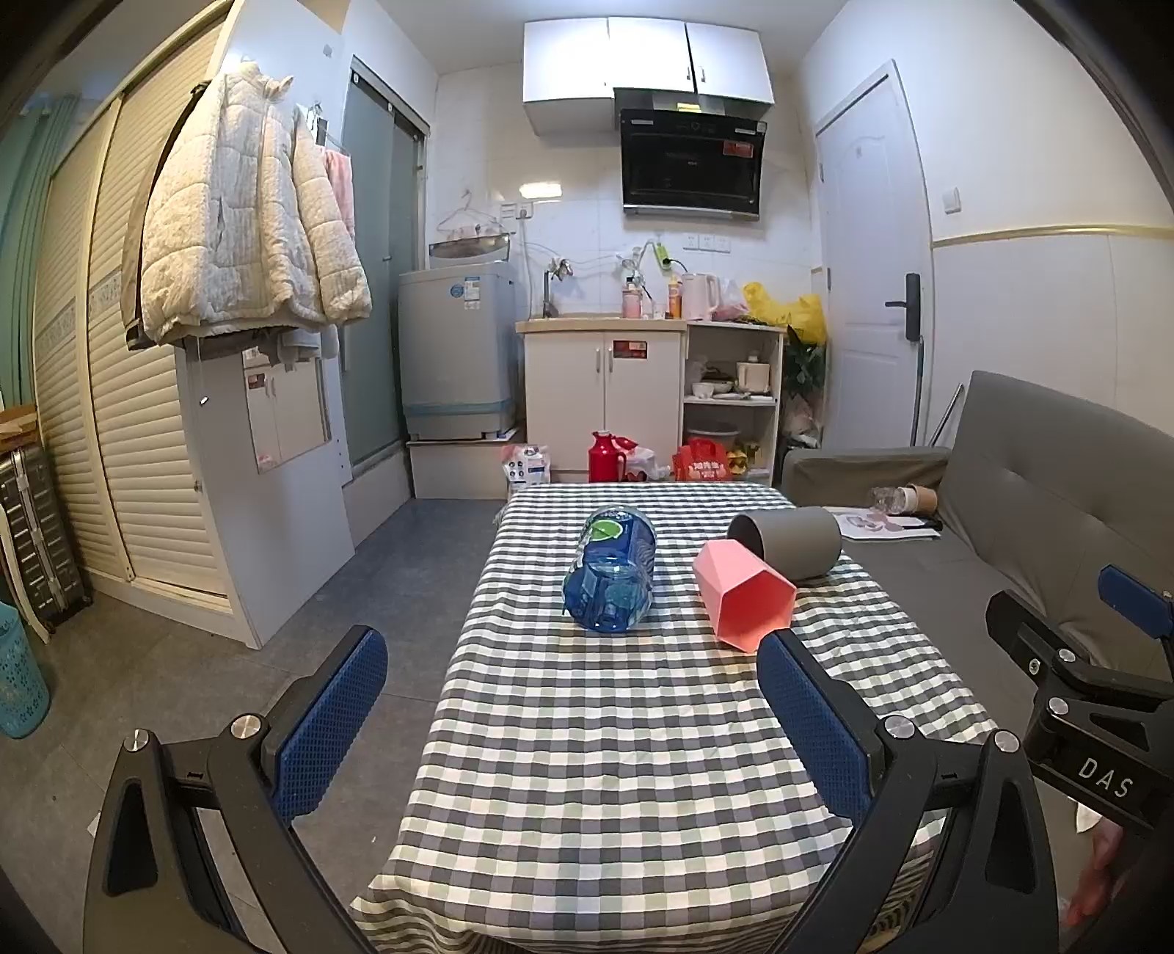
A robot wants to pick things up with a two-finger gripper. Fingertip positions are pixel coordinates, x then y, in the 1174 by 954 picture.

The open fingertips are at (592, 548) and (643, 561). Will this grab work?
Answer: No

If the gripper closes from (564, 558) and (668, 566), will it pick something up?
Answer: Yes

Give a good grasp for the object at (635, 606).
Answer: [[568, 560], [664, 566]]

